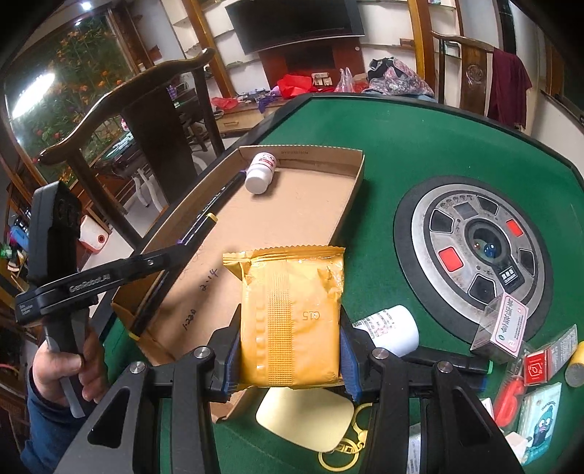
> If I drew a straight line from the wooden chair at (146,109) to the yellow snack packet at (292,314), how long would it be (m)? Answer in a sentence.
The yellow snack packet lies at a distance from the wooden chair of about 0.451 m.
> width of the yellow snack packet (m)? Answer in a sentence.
Width-wise, the yellow snack packet comes in at 0.044 m.
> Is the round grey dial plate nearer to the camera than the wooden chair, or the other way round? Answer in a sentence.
Measured from the camera, the closer of the wooden chair and the round grey dial plate is the round grey dial plate.
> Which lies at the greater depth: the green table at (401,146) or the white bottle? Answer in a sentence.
Between the green table and the white bottle, the greater distance from the camera belongs to the green table.
